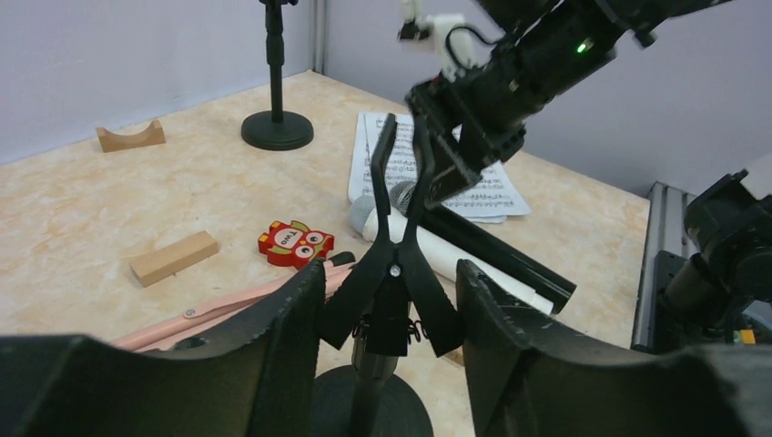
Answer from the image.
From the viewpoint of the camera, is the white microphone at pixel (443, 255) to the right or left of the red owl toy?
right

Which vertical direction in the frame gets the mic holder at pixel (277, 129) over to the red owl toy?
down

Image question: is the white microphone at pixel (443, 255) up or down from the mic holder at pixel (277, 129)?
down

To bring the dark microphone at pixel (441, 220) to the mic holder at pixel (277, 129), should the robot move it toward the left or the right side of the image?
left

